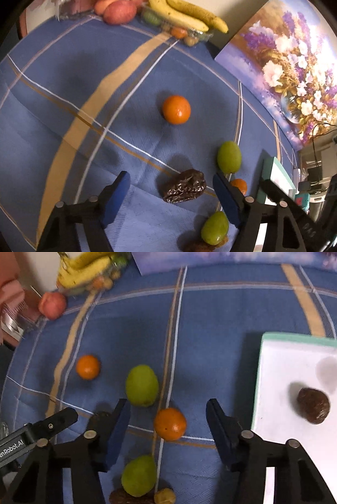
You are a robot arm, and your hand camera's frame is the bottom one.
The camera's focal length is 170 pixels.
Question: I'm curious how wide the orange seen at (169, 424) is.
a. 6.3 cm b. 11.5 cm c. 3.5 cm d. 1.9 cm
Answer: c

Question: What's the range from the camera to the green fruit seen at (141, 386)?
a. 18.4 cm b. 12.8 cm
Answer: a

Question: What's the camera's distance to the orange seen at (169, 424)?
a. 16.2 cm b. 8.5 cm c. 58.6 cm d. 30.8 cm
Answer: a

